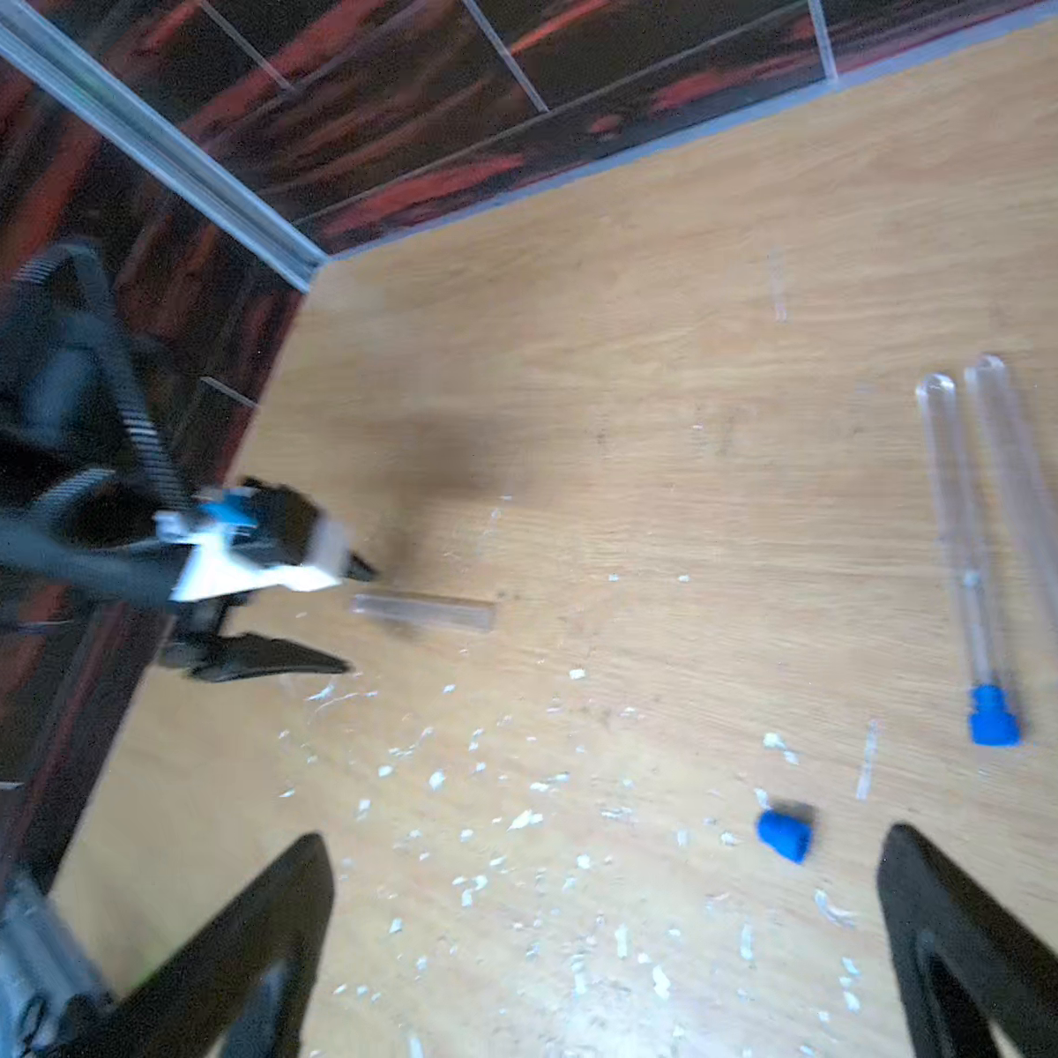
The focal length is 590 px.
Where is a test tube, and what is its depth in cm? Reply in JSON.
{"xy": [937, 394], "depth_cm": 29.0}
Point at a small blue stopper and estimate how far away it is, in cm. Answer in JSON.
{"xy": [990, 721], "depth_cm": 22.9}
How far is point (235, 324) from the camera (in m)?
0.768
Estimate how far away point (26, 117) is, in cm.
60.2
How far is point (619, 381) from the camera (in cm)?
41.3
